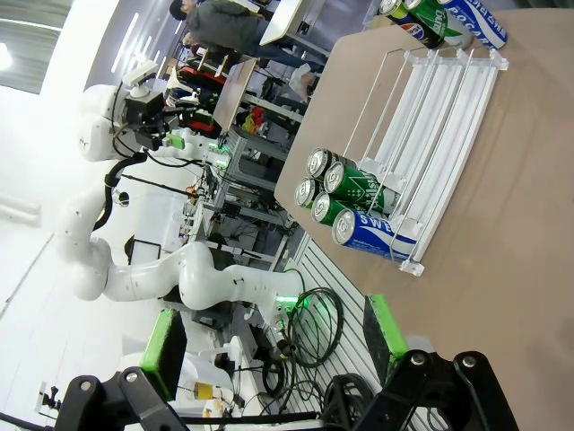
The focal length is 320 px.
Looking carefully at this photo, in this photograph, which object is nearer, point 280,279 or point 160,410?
point 160,410

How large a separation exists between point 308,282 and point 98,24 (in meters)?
4.581

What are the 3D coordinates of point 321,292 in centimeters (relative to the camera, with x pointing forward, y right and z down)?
(93.8, 9.8, 19.7)

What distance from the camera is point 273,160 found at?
3135 millimetres

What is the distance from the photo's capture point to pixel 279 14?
6.370 ft

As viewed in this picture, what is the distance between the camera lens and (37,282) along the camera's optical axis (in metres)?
2.543

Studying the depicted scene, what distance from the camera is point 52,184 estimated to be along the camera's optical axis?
11.149 feet

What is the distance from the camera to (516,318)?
318mm

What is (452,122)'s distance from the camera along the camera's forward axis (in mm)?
475

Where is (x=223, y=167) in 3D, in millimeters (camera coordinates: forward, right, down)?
(2697, -544, -485)

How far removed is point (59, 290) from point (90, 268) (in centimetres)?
263.6

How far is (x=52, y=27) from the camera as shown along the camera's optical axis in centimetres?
303.5

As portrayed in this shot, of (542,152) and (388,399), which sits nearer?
(388,399)

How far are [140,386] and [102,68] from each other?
16.869 ft

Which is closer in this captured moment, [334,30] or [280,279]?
[280,279]

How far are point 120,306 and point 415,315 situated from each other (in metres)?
3.230

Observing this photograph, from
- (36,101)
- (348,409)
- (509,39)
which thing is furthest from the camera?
(36,101)

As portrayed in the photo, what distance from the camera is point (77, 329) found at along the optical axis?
235.5 centimetres

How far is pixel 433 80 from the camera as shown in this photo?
530mm

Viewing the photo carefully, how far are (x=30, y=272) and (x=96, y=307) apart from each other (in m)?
0.868

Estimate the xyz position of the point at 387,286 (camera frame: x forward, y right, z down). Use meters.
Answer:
(0.537, 0.172, 0.106)

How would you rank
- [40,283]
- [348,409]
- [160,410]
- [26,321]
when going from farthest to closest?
1. [40,283]
2. [26,321]
3. [348,409]
4. [160,410]

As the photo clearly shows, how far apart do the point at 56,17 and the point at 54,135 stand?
178.4 cm
